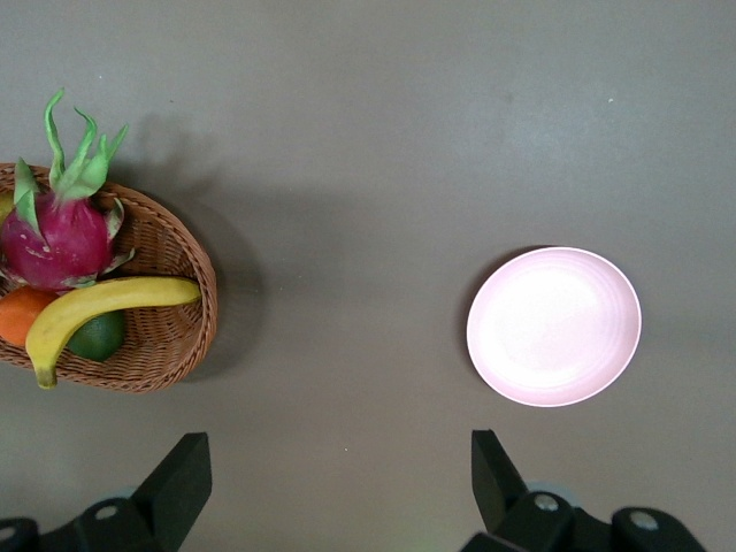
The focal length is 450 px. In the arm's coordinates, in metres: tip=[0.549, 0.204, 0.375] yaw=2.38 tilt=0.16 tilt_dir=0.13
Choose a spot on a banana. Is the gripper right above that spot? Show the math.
Banana: pixel (58, 322)
Where the gripper would land: (390, 252)
Gap right in the image ≈ -0.342 m
Gap up in the image ≈ -0.054 m
Image right, in the arm's axes = (cos(yaw), sin(yaw)) = (cos(2.38), sin(2.38)) = (-0.724, 0.690)
Image up, in the arm's axes = (-sin(yaw), cos(yaw)) = (-0.690, -0.724)
Move = gap right × image right + gap up × image up = -0.342 × (-0.724, 0.690) + (-0.054) × (-0.690, -0.724) = (0.285, -0.197) m
Goal = tip + move = (0.549, 0.204) + (0.285, -0.197) = (0.834, 0.007) m
Distance to move = √(0.285² + (-0.197)²) = 0.346 m
Lined up (within 0.02 m)? 0.346 ≥ 0.02, so no
